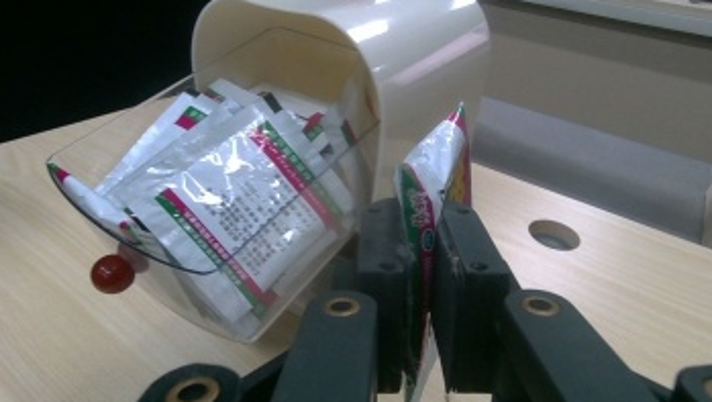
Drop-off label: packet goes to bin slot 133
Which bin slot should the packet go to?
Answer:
Slot 133
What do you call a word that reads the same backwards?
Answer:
A palindrome
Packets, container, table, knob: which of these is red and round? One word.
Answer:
Knob
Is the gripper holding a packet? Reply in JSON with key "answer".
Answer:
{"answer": "yes"}
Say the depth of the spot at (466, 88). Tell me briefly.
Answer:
Estimated at 28.4 cm.
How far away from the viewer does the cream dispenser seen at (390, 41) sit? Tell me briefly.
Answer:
Roughly 20.9 cm.
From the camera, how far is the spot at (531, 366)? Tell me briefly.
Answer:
Roughly 6.0 cm from the viewpoint.
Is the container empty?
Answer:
No, it has packets inside.
